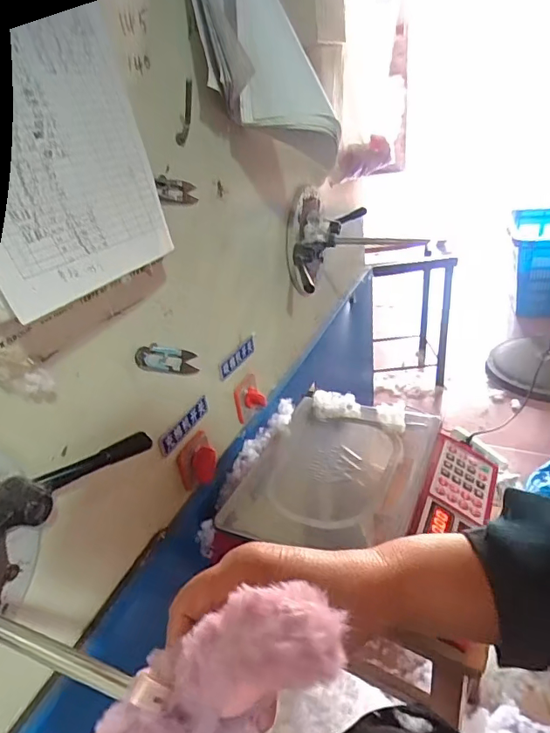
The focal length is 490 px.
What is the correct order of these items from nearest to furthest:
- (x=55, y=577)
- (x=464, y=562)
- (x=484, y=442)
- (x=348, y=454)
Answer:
(x=464, y=562), (x=55, y=577), (x=348, y=454), (x=484, y=442)

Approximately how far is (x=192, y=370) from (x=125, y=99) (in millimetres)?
299

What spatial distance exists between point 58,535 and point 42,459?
0.240 ft

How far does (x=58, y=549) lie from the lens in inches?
17.73

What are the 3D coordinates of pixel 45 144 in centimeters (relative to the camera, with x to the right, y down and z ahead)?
(-16.6, -16.1, 35.3)

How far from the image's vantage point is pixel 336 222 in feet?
3.199

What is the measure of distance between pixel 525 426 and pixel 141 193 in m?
1.404

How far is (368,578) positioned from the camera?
26.3 cm

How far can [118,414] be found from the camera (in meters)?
0.509

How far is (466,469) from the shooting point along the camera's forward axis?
27.63 inches

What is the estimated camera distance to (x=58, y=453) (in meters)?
0.442

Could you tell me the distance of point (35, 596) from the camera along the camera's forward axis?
429 millimetres

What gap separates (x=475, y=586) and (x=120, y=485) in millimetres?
377

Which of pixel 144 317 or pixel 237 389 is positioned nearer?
pixel 144 317

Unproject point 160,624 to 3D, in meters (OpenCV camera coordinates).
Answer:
(-0.131, 0.295, 0.559)

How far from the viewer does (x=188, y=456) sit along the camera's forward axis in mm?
620

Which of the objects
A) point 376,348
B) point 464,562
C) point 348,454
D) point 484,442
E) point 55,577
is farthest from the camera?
point 376,348

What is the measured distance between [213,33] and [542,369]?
1.555m

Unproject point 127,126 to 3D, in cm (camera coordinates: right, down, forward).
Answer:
(-12.8, -20.8, 42.4)

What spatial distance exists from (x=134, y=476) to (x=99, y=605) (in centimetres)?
13.2

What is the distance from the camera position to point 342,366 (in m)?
1.694

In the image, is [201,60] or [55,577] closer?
[55,577]

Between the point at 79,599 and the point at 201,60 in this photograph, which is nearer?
the point at 79,599
